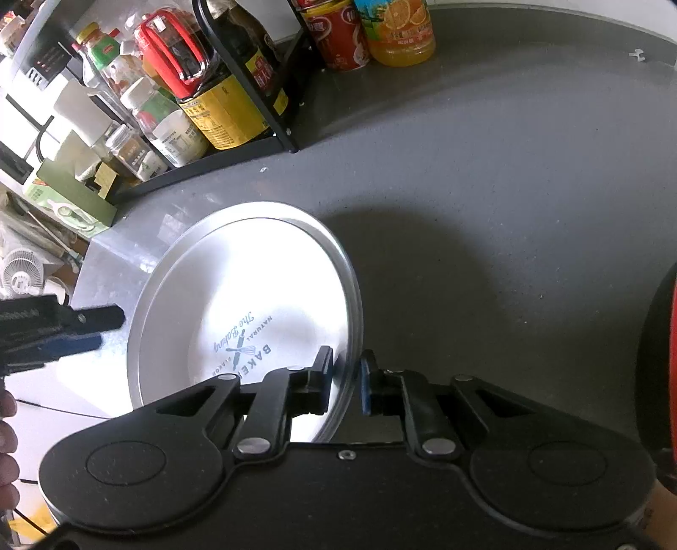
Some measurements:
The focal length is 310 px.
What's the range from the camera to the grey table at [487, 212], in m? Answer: 0.210
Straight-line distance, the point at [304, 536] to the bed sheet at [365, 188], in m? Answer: no bed sheet visible
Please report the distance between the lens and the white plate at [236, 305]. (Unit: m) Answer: 0.209
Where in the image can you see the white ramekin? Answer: can't see any white ramekin
